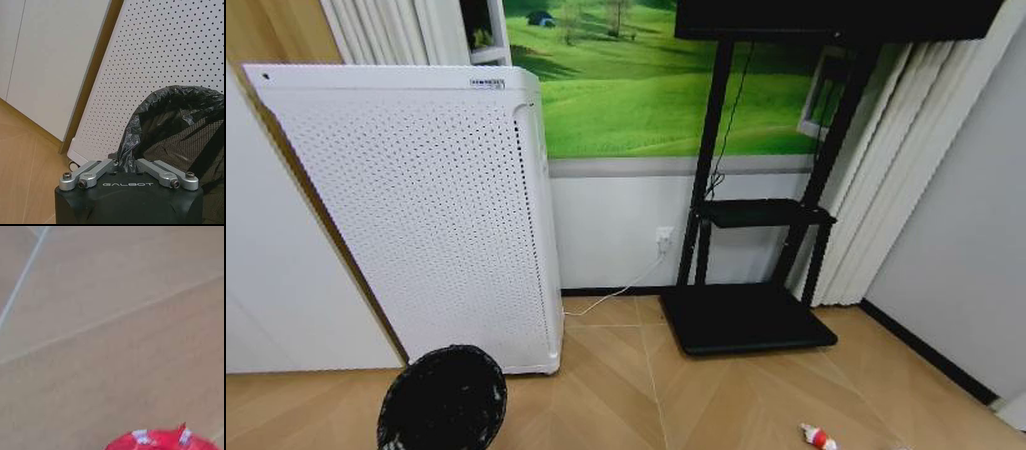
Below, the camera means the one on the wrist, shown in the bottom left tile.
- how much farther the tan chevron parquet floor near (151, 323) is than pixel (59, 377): 5.0 centimetres
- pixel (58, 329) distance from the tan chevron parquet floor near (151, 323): 7.3 centimetres
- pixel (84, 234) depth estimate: 40.0 centimetres
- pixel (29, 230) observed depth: 39.4 centimetres
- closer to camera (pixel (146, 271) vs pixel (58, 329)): pixel (58, 329)
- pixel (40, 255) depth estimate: 36.4 centimetres
